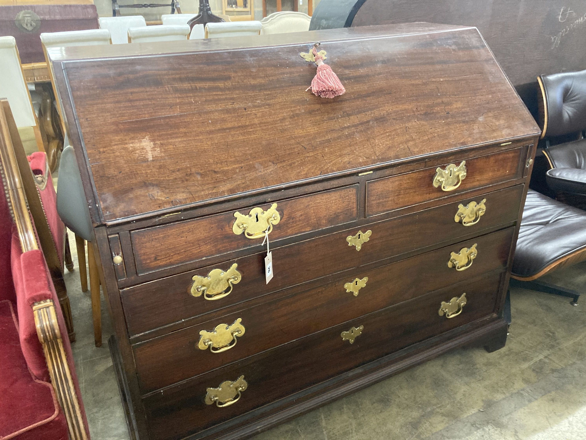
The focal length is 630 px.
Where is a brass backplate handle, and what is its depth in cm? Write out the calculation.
Location: (215, 283)
Edges: (190, 292), (241, 274)
Size in pixels = √((241 − 190)² + (292 − 274)²) = 54 px
Real size ≈ 12.3 cm
Distance from the camera = focal length × real size ÷ size in pixels = 630 × 12.3 ÷ 54 = 143.5 cm
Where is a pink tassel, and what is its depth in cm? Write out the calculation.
Location: (325, 80)
Edges: (313, 46), (332, 97)
Size in pixels = √((332 − 313)² + (97 − 46)²) = 54 px
Real size ≈ 13.3 cm
Distance from the camera = focal length × real size ÷ size in pixels = 630 × 13.3 ÷ 54 = 155.2 cm
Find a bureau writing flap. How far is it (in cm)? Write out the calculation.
Location: (271, 111)
Edges: (70, 129), (510, 87)
Size in pixels = √((510 − 70)² + (129 − 87)²) = 442 px
Real size ≈ 104.5 cm
Distance from the camera = focal length × real size ÷ size in pixels = 630 × 104.5 ÷ 442 = 148.9 cm
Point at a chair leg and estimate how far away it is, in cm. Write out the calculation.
Location: (94, 294)
Edges: (91, 242), (99, 345)
Size in pixels = √((99 − 91)² + (345 − 242)²) = 103 px
Real size ≈ 33.9 cm
Distance from the camera = focal length × real size ÷ size in pixels = 630 × 33.9 ÷ 103 = 207.3 cm
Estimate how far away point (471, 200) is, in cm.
175.3
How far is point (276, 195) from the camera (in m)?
1.44
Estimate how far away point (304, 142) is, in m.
1.50
